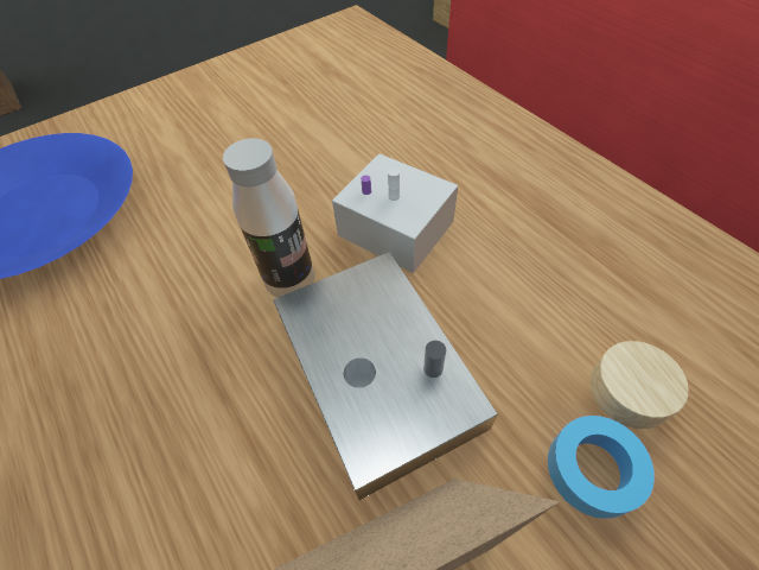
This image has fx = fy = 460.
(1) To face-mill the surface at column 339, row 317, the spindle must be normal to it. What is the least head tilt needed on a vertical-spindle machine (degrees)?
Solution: roughly 0 deg
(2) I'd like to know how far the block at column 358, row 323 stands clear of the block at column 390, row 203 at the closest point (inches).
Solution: roughly 0.4 inches
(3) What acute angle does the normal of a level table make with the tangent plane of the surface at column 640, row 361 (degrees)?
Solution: roughly 90 deg
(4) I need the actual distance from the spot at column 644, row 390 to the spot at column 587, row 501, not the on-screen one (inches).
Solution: roughly 3.2 inches
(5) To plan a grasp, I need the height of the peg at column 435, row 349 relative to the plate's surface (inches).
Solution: roughly 1.1 inches
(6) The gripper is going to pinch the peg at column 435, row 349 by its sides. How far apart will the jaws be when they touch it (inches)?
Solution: roughly 0.5 inches
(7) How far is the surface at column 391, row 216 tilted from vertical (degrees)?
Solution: roughly 90 deg
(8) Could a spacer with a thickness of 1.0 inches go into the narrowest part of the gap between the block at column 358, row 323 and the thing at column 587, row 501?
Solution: yep
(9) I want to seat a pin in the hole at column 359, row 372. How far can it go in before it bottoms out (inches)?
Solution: roughly 1.0 inches
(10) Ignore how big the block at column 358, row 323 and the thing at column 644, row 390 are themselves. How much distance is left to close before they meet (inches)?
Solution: roughly 2.9 inches
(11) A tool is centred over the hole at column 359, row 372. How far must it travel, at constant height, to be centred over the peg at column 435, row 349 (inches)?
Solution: roughly 1.9 inches
